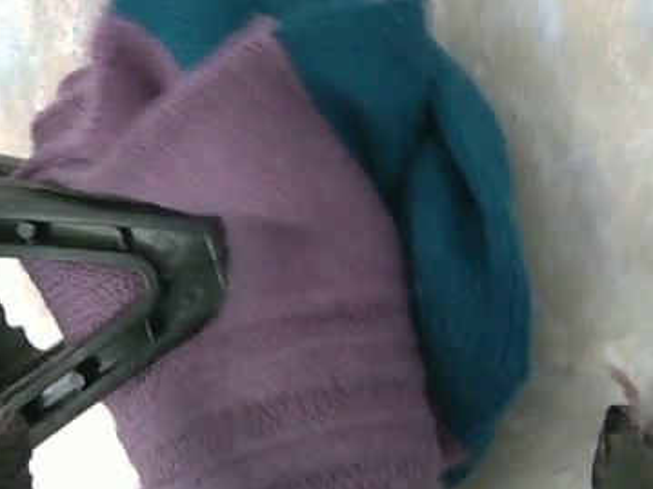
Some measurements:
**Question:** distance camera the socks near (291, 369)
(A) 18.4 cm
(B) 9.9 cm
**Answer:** (B) 9.9 cm

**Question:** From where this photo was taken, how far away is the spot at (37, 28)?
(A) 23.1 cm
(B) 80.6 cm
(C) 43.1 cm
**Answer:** (A) 23.1 cm

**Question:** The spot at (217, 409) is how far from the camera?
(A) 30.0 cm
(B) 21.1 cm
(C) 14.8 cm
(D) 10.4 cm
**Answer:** (D) 10.4 cm

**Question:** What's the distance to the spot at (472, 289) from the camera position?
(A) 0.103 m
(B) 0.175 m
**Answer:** (A) 0.103 m

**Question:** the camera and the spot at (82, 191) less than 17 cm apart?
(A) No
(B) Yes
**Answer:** (B) Yes

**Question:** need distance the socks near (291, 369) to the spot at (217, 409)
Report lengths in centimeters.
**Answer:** 1.4 cm

